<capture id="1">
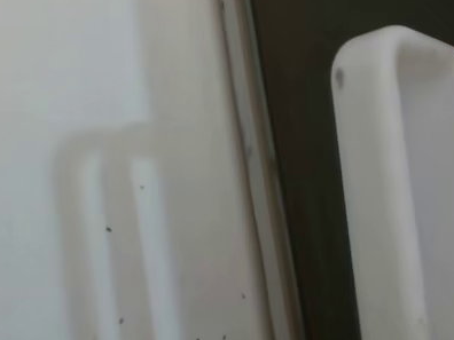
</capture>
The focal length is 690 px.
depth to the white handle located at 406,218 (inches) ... 5
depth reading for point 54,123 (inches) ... 6
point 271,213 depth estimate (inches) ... 8
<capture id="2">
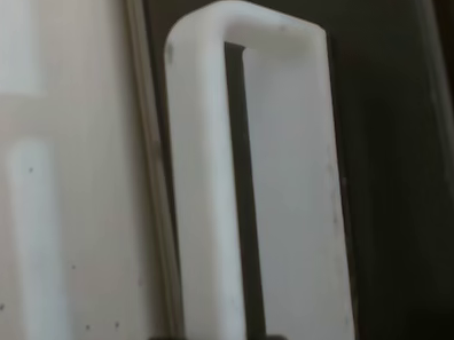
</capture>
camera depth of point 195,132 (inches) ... 4
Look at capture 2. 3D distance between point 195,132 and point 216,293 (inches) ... 1
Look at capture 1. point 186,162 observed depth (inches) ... 7
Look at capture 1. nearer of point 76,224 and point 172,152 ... point 76,224
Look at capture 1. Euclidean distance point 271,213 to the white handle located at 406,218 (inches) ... 3
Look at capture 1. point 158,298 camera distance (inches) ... 6
